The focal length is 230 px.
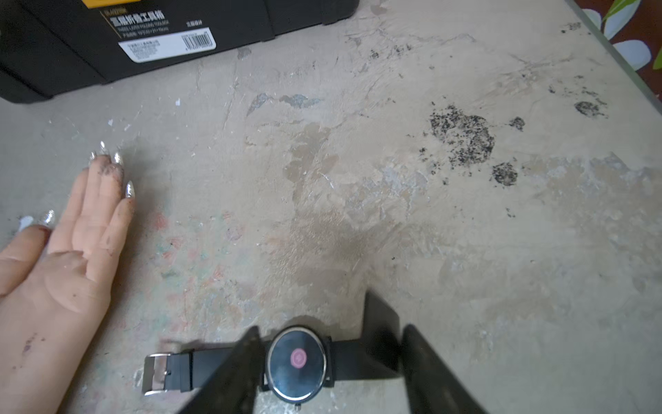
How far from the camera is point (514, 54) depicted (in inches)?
8.86

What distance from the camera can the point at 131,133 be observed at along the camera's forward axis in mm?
233

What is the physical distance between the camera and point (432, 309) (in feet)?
0.52

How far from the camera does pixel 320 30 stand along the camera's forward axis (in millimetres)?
259

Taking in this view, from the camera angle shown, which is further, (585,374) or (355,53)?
(355,53)

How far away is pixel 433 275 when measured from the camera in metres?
0.17

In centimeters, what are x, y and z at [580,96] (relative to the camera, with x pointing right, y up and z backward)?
(22.1, 9.0, -20.4)

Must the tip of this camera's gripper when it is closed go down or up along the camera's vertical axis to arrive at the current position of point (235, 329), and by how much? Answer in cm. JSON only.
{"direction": "down", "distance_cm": 3.1}

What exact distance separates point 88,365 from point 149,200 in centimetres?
11.9

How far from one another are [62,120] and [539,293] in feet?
1.50

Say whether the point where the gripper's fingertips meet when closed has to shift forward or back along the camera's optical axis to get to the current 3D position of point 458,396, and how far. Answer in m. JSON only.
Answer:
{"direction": "back", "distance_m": 0.033}

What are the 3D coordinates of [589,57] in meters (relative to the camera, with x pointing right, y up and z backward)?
(0.244, 0.130, -0.217)

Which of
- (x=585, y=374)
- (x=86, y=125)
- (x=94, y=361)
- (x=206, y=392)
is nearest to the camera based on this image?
(x=206, y=392)

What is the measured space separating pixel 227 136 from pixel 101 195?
0.10 metres

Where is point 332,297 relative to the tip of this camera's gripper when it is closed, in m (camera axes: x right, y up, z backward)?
(0.002, -0.010, -0.072)

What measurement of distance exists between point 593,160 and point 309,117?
0.24m

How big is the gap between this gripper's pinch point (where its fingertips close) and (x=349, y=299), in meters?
0.07

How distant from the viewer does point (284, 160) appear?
0.21 meters

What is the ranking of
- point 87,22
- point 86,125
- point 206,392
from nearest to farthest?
point 206,392 < point 87,22 < point 86,125

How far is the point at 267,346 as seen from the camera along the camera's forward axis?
0.491 ft

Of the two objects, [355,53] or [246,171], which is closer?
[246,171]

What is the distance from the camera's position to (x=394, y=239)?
6.95 inches

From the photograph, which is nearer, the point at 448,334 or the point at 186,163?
the point at 448,334

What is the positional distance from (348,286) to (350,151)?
4.17 inches

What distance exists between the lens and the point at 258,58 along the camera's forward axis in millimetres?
253

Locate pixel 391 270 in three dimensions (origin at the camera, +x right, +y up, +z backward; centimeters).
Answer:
(4.5, -4.4, -16.9)
